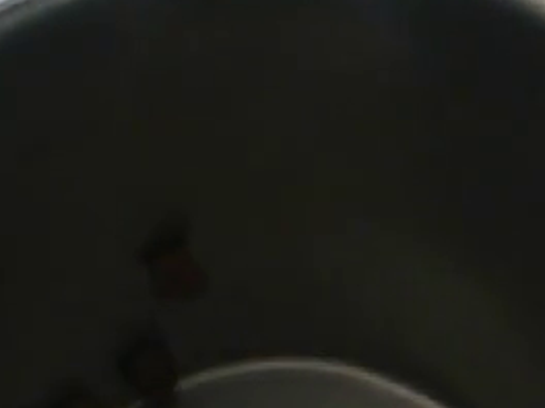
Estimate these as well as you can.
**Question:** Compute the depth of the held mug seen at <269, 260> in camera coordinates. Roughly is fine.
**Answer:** Its depth is about 5 inches.

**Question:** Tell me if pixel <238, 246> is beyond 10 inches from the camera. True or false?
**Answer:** false

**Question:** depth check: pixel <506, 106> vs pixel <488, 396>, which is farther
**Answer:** Probably pixel <488, 396>.

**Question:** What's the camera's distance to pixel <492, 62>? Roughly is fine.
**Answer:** Somewhere near 4 inches.

